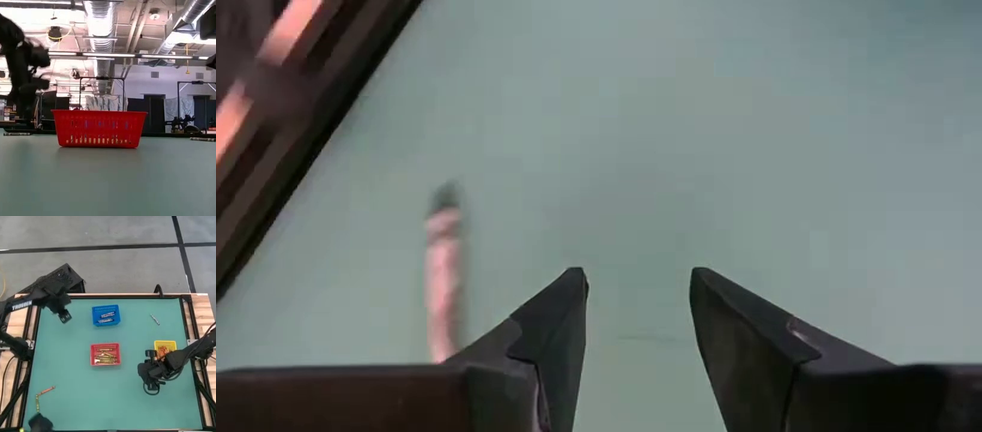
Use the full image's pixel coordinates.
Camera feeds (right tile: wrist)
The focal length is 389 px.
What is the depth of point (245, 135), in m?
0.151
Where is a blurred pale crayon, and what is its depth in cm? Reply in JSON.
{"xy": [441, 271], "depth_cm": 17.0}
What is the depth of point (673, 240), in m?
0.170
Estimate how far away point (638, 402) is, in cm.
17.3
